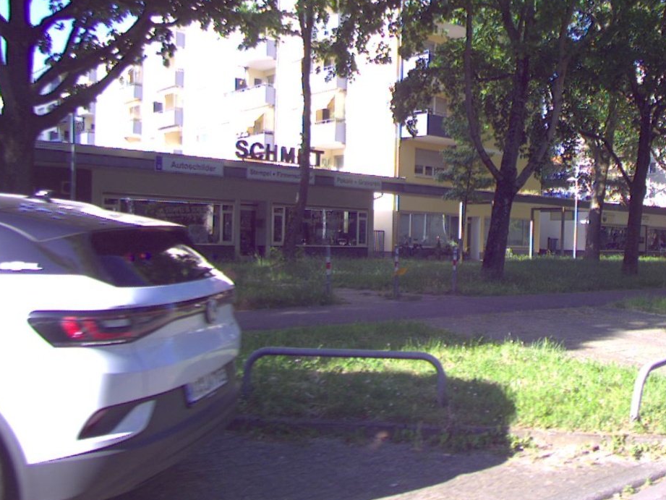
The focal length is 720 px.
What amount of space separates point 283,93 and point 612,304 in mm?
33484

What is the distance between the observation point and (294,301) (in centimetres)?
1176

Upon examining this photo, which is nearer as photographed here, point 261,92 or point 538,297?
point 538,297

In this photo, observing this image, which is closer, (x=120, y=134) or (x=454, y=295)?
(x=454, y=295)

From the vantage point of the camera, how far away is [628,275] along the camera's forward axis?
1859 cm

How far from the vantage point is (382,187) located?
30293mm

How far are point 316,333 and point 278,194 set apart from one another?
69.2 ft

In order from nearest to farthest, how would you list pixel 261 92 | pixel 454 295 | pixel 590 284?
pixel 454 295 → pixel 590 284 → pixel 261 92

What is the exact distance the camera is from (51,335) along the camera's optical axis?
317 centimetres

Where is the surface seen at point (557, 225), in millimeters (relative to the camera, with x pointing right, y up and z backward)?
(14751, 1522, -45659)

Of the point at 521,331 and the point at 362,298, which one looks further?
the point at 362,298

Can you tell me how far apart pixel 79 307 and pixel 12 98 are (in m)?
9.66

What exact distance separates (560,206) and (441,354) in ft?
108

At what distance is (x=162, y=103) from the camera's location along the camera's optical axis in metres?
57.5

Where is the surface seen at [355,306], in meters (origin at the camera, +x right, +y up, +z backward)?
(0.39, -0.87, -11.48)

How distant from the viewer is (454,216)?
39.4m

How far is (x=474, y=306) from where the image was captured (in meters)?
11.9

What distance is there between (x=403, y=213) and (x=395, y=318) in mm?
27186

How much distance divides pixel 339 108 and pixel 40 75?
1111 inches

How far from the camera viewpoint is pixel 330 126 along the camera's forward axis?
127 ft

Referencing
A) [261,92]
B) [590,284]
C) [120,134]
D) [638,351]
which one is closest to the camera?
[638,351]

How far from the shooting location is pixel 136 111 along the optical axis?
6329 centimetres

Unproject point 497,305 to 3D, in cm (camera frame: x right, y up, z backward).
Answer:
(286, -93, -1222)
